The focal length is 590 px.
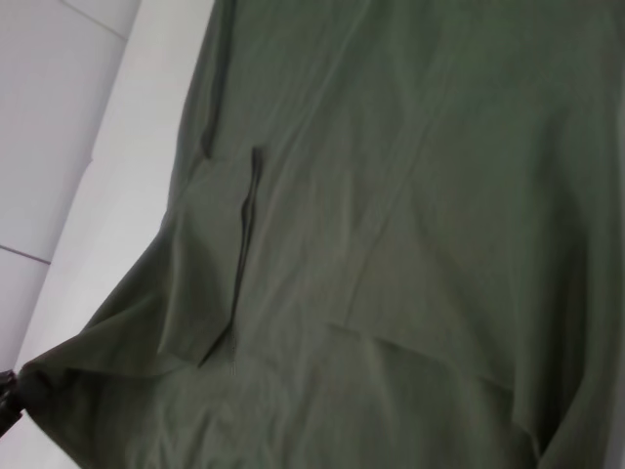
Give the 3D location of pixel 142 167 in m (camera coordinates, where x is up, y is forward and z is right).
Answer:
(0.082, 0.691, -0.204)

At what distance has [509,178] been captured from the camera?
0.272 meters

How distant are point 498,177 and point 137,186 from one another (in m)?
0.497

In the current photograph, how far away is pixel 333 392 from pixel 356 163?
5.47 inches

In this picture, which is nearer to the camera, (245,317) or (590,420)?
(590,420)

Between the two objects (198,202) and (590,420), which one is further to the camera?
(198,202)

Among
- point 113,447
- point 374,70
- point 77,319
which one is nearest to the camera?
point 374,70

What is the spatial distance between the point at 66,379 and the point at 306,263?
10.88 inches

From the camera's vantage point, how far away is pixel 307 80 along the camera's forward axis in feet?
1.487

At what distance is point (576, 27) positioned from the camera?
0.275m

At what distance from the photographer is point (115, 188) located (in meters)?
0.742

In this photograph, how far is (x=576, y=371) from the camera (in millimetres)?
221

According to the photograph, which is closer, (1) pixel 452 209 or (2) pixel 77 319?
(1) pixel 452 209

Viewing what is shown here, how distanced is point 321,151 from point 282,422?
0.177 m

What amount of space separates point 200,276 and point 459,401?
10.08 inches

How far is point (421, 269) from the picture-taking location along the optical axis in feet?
0.964

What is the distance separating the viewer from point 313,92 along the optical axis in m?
0.438

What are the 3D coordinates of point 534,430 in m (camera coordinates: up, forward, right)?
(-0.072, 0.222, 0.081)

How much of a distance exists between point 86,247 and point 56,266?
4.43 inches

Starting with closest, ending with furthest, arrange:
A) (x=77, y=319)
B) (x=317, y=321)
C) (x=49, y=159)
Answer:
(x=317, y=321)
(x=77, y=319)
(x=49, y=159)

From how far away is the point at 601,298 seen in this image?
0.225 meters

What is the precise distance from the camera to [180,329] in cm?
42.8

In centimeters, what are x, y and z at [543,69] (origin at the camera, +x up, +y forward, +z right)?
(7.9, 28.1, 10.6)
